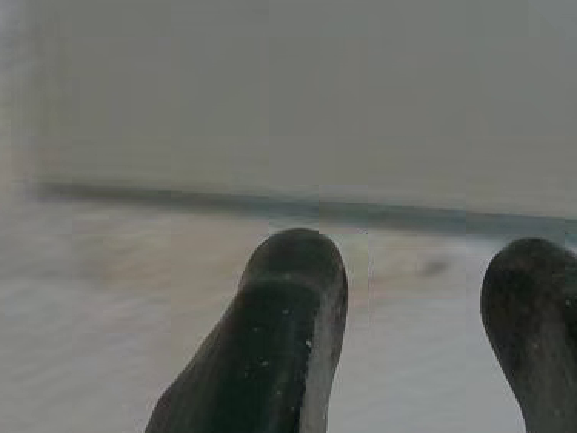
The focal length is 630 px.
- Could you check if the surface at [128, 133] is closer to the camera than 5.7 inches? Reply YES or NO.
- YES
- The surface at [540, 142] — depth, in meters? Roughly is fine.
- The camera is 0.12 meters from the surface at [540, 142].
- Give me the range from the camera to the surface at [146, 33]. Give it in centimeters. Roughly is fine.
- Approximately 10 centimeters.
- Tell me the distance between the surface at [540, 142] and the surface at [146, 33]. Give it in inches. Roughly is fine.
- Close to 3 inches.
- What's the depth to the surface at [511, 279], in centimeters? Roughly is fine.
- Maybe 9 centimeters.
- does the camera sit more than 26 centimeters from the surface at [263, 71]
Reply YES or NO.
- NO
